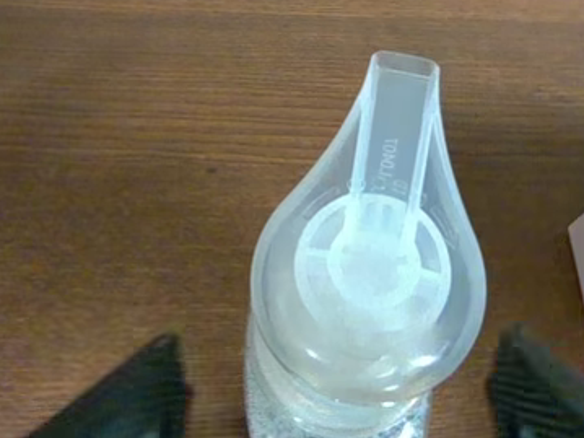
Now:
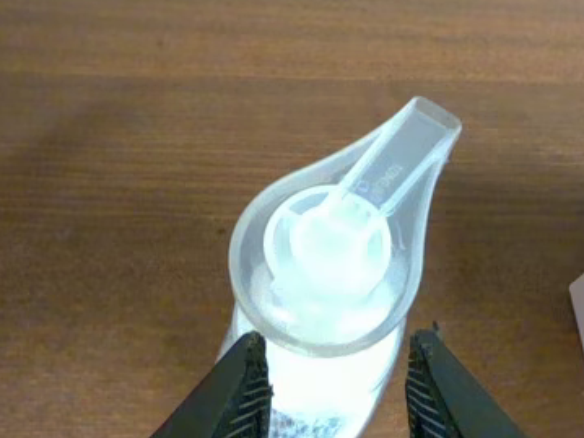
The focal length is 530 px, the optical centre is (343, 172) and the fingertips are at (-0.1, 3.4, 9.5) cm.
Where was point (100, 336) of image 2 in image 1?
[88, 275]
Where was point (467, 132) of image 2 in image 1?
[467, 72]
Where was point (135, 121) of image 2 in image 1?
[121, 58]
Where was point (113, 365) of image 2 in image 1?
[102, 303]
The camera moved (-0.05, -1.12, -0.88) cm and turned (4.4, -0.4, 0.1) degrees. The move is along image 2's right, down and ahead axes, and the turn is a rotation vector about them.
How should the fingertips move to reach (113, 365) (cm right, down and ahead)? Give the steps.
In image 1: (102, 303)
Lens distortion: small
Without the rotation = (102, 303) rotated by (-4.4, 0.4, -0.1) degrees = (101, 347)
Parallax in y = 347 - 365 = -18 px
Pixels from centre = 347 - 172 = 175 px
Depth = (focal length × move down - pixels from centre × move ahead) / parallax = (530 × (-1.12) - 175 × (-0.88)) / (-18) = (-593.6 - (-154)) / (-18) = -439.6 / (-18) = 24.4 cm
Right of the camera ≈ -10.7 cm
Down from the camera ≈ 9.0 cm
From the fingertips = (right, down, depth) - fingertips = (-10.7, 9.0, 24.4) - (-0.1, 3.4, 9.5) = (-10.6, 5.6, 14.9) cm
If I closed now, would that point be between the fingertips? no
